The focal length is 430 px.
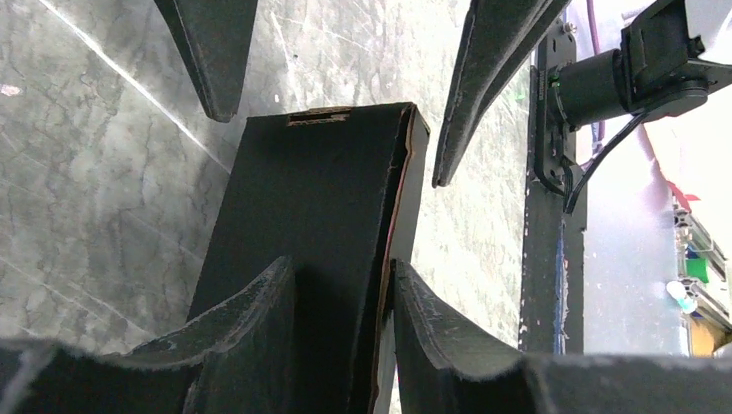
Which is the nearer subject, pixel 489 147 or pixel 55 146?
pixel 55 146

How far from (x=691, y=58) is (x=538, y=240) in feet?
0.592

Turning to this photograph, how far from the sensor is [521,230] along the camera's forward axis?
374 millimetres

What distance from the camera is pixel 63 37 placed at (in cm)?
16.1

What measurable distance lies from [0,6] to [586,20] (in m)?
0.599

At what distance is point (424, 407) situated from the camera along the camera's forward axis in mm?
71

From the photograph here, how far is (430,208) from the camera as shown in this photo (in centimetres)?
29.3

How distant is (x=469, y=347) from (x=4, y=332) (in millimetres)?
150

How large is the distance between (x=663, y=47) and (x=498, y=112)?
135 millimetres

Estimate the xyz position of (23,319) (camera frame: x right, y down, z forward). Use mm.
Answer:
(-114, 38, 141)

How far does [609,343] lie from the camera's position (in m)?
0.470

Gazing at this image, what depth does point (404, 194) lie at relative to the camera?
0.497 feet

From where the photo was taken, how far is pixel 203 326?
8.7cm

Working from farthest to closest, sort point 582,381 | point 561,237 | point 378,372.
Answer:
point 561,237 → point 378,372 → point 582,381

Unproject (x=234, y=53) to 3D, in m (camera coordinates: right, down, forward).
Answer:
(-0.051, -0.059, 0.167)

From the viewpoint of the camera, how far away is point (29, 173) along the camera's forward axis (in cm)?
14.8

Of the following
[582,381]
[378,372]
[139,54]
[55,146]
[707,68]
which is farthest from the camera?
[707,68]

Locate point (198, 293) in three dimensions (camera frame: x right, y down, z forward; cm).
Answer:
(-6.4, 3.3, 16.2)

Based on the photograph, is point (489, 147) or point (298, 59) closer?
point (298, 59)

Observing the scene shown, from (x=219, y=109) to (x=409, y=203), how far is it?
0.270 ft

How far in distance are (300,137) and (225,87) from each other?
0.113ft

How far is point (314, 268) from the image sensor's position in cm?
14.6
